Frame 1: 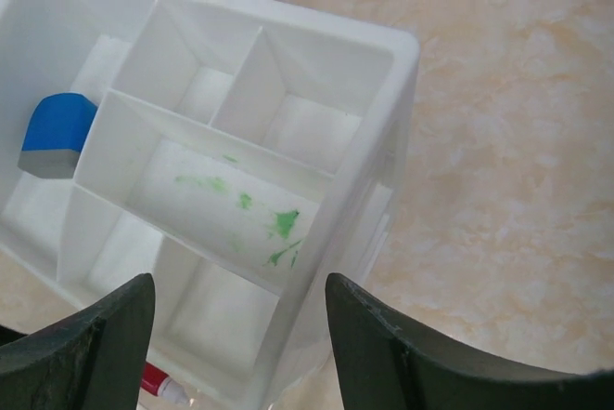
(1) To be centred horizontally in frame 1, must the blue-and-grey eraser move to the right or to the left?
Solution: right
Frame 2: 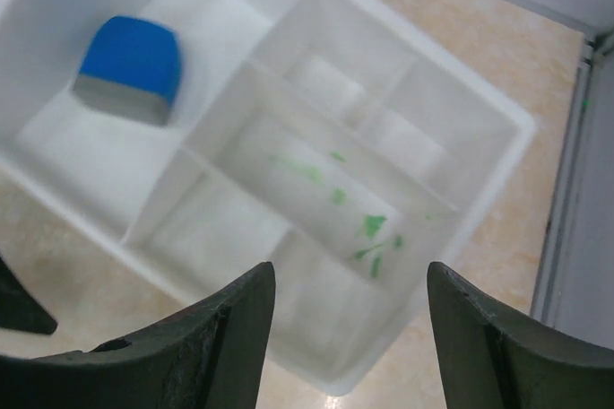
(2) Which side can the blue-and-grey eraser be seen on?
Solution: left
